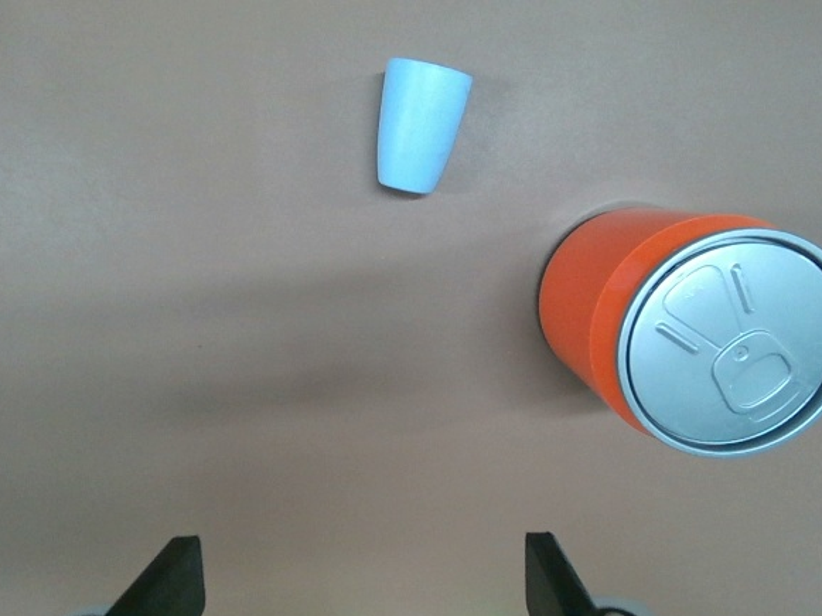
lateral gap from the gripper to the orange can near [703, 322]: 8.7 inches to the right.
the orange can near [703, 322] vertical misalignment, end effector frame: 1.9 inches up.
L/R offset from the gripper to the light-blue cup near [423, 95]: 1.3 inches to the right.
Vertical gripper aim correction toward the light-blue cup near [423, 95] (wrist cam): Up.
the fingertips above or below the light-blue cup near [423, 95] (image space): Below.
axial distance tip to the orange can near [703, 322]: 8.5 inches.
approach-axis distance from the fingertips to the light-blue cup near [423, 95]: 13.2 inches.
